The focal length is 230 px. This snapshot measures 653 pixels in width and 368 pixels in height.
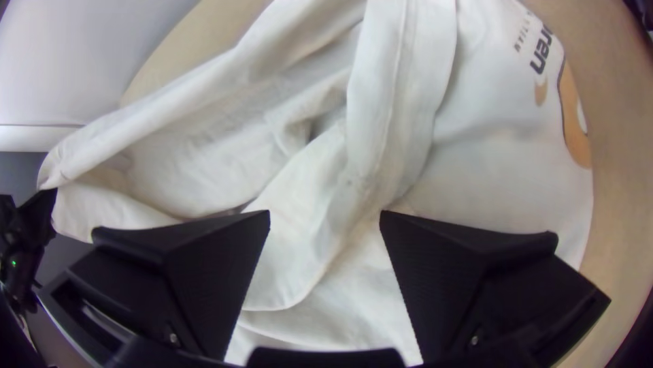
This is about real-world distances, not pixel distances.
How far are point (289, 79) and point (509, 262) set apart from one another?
16.3 centimetres

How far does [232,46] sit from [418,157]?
19.6 centimetres

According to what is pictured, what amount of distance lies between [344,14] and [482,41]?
93 millimetres

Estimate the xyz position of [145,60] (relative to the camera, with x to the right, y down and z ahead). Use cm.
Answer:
(-40.0, -21.0, 36.7)

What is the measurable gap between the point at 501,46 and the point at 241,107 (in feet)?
0.62

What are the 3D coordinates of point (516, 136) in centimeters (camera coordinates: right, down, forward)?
(10.5, -1.1, 9.7)

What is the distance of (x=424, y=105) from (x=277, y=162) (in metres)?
0.10

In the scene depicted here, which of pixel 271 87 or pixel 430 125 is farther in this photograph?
pixel 271 87

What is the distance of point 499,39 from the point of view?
0.10m

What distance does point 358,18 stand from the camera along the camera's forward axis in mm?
140

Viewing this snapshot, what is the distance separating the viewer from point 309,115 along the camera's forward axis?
152 mm

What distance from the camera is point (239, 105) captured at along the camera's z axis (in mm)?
175

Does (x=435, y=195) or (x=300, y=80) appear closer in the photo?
(x=435, y=195)

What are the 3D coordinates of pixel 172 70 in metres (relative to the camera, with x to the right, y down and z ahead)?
(-0.225, -0.124, 0.269)

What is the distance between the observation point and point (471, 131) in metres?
0.11

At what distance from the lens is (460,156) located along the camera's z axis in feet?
0.37

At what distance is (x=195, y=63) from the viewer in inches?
9.25

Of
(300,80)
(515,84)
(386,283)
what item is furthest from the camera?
(300,80)

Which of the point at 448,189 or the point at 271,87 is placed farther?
the point at 271,87

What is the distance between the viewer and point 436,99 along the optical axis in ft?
0.38

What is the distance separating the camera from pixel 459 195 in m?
0.11

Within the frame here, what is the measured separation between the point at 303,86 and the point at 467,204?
0.425 ft

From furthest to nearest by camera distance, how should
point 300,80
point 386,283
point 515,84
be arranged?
1. point 300,80
2. point 386,283
3. point 515,84
